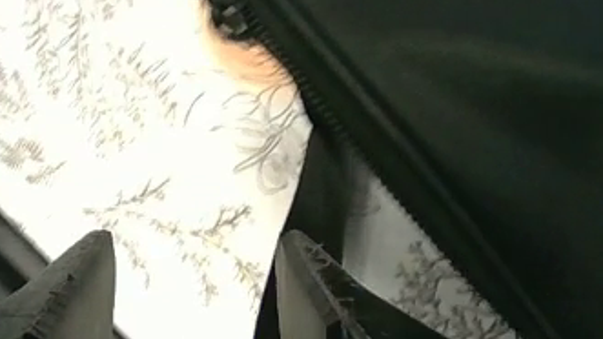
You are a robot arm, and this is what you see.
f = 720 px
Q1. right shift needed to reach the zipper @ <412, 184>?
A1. Yes.

